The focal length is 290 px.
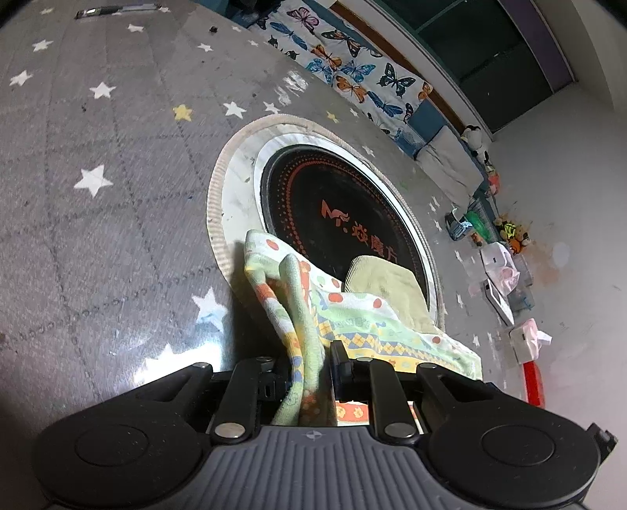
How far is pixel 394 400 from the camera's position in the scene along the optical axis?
74mm

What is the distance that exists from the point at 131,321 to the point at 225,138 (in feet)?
0.554

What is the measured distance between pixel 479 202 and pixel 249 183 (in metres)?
2.436

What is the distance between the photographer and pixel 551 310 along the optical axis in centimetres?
150.4

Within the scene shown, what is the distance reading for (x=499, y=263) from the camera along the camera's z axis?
587mm

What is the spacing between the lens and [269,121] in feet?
0.898

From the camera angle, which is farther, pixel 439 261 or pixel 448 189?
pixel 448 189

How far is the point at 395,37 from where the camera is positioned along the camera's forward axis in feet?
5.590

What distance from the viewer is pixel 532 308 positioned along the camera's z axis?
1610 millimetres

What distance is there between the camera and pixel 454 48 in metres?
1.851

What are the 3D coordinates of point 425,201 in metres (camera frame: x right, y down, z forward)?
(0.195, -0.133, 0.483)

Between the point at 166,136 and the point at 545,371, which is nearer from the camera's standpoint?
the point at 166,136

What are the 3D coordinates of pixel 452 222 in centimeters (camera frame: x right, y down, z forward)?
(25.8, -10.3, 50.4)

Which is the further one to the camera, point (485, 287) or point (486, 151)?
point (486, 151)

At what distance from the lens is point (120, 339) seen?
11.3cm

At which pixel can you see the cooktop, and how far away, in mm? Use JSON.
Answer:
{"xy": [341, 212], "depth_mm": 290}

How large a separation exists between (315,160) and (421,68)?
2450mm

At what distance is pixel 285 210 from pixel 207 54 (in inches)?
9.33

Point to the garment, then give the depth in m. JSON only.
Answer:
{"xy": [306, 314], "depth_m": 0.143}
